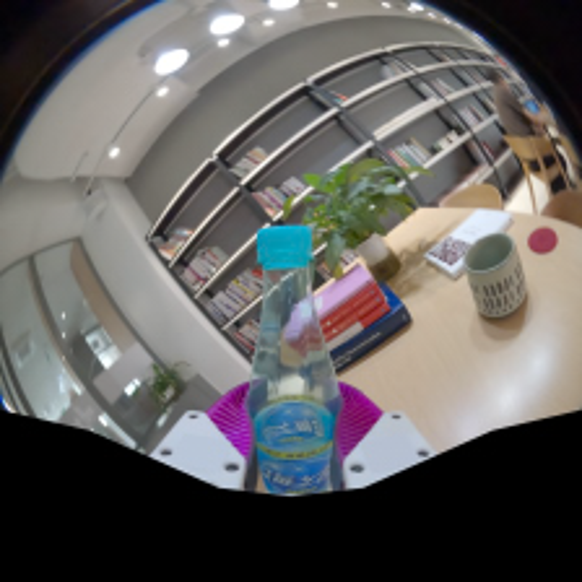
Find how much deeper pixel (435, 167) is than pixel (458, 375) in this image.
Approximately 1.43 meters.
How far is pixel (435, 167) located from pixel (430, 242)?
Approximately 1.81 meters.
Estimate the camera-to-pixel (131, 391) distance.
Approximately 1.73 meters.
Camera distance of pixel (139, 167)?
Approximately 1.98 meters.
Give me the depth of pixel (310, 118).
Approximately 1.66 meters.
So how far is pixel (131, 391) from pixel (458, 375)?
Approximately 2.59 meters.
